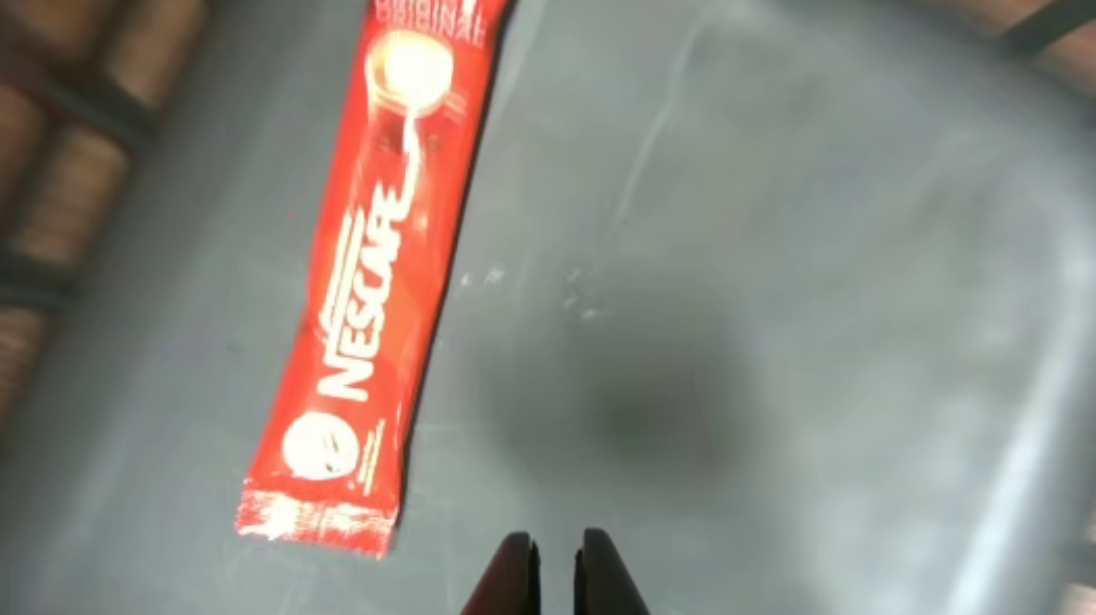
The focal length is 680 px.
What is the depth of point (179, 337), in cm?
15.0
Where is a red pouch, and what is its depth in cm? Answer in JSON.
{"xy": [321, 499], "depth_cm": 15.2}
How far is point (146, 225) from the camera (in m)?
0.146
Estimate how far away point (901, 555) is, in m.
0.169
